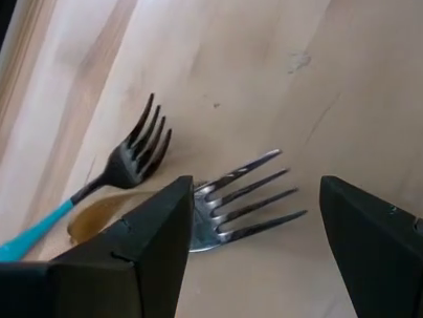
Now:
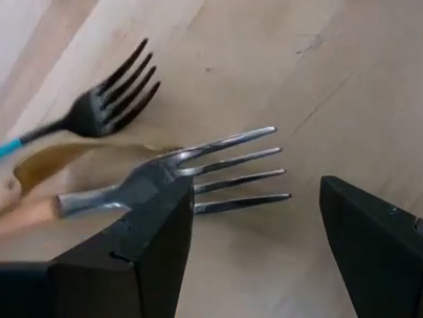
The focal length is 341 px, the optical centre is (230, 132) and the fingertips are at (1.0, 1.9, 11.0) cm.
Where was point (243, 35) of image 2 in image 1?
[239, 67]
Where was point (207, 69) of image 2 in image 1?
[215, 105]
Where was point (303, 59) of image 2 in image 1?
[296, 77]
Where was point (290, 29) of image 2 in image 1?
[279, 52]
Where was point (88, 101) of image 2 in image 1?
[119, 156]
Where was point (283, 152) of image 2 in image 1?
[293, 170]
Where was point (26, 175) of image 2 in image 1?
[80, 230]
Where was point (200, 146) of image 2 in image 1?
[220, 178]
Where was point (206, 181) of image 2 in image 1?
[229, 209]
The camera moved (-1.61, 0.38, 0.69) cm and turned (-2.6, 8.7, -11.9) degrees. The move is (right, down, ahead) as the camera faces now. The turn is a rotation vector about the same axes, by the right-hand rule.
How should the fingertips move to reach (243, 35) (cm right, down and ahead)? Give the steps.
In image 1: (239, 67)
Lens distortion: small
Without the rotation = (239, 67) rotated by (2.6, -8.7, 11.9) degrees = (202, 48)
Parallax in x = 202 - 243 = -41 px
Pixels from centre = 202 - 230 = -28 px
Depth = (focal length * move right - pixels from centre * move ahead) / parallax = (341 * (-1.61) - (-28) * 0.69) / (-41) = (-549.01 - (-19.32)) / (-41) = -529.69 / (-41) = 12.9 cm
Right of the camera = (x - centre x) * depth / focal length = (243 - 230) * 12.9 / 341 = 0.5 cm
Down from the camera = (y - centre y) * depth / focal length = (35 - 132) * 12.9 / 341 = -3.7 cm
Offset = (right, down, depth) - fingertips = (0.5, -3.7, 12.9) - (1.0, 1.9, 11.0) = (-0.5, -5.6, 1.9) cm
Is that point where the fingertips would close? no
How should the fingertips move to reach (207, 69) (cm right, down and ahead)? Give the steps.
In image 1: (215, 105)
Lens distortion: small
Without the rotation = (215, 105) rotated by (2.6, -8.7, 11.9) degrees = (170, 81)
Parallax in x = 170 - 207 = -37 px
Pixels from centre = 170 - 230 = -60 px
Depth = (focal length * move right - pixels from centre * move ahead) / parallax = (341 * (-1.61) - (-60) * 0.69) / (-37) = (-549.01 - (-41.4)) / (-37) = -507.61 / (-37) = 13.7 cm
Right of the camera = (x - centre x) * depth / focal length = (207 - 230) * 13.7 / 341 = -0.9 cm
Down from the camera = (y - centre y) * depth / focal length = (69 - 132) * 13.7 / 341 = -2.5 cm
Offset = (right, down, depth) - fingertips = (-0.9, -2.5, 13.7) - (1.0, 1.9, 11.0) = (-1.9, -4.4, 2.7) cm
Is that point where the fingertips would close? no
